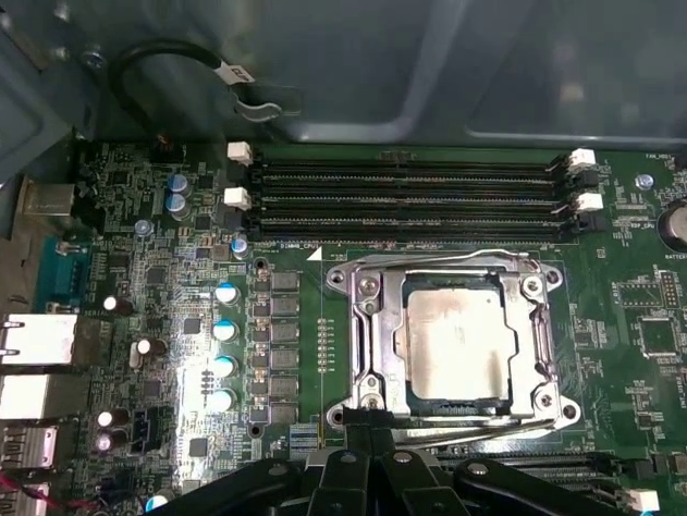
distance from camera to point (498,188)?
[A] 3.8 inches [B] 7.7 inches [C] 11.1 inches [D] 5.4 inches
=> B
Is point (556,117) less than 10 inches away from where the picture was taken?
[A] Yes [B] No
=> A
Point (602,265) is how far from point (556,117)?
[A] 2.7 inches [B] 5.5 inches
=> A
